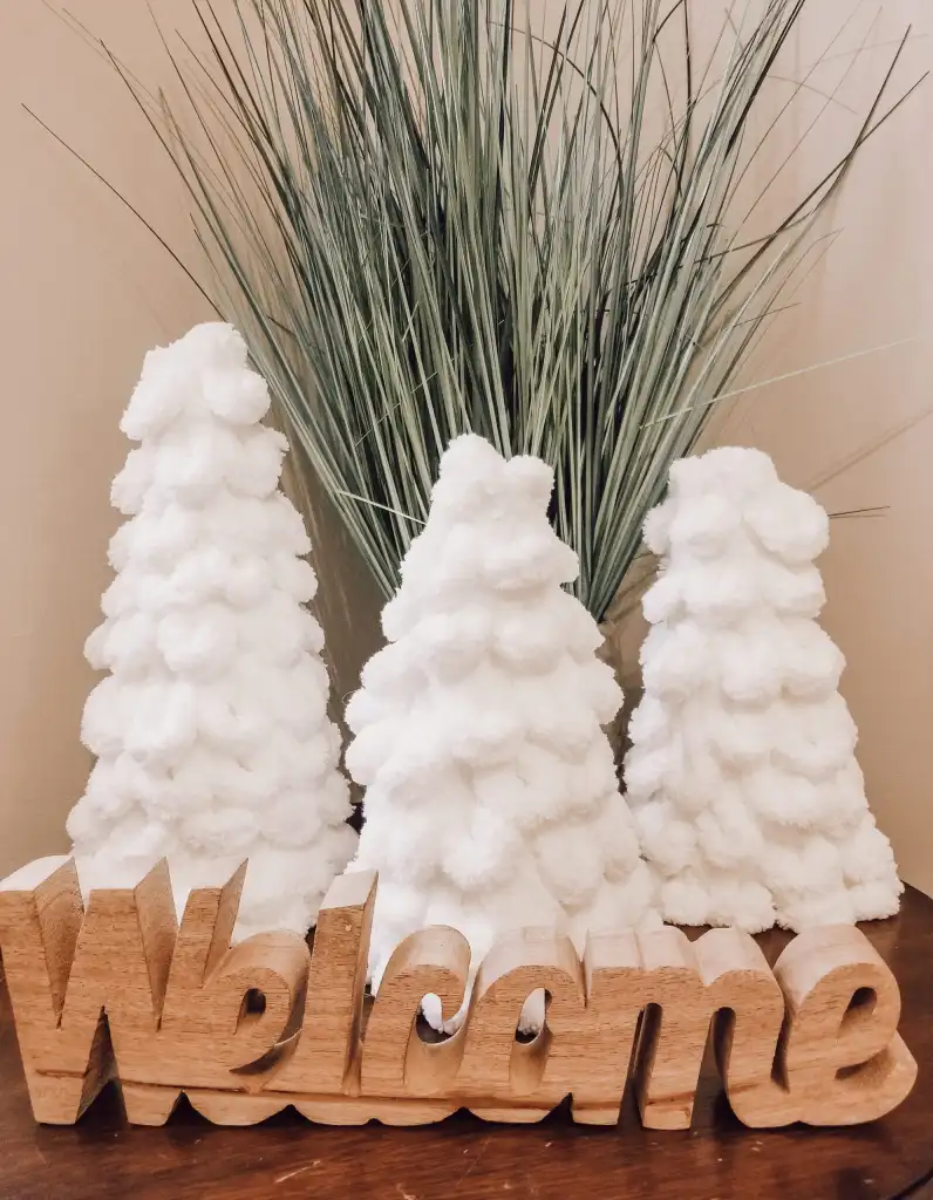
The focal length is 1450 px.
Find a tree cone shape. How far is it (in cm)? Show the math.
Position in the image: (491, 729)
Endpoints: (472, 436), (530, 1027)
Size in pixels = sqrt((530 - 472)**2 + (1027 - 436)**2) = 594 px
Physical size ~ 25.0 cm
Depth = focal length * physical size / size in pixels = 1450 * 25.0 / 594 = 61.0 cm
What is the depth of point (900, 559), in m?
0.792
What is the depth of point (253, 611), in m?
0.683
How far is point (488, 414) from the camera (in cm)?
71.1
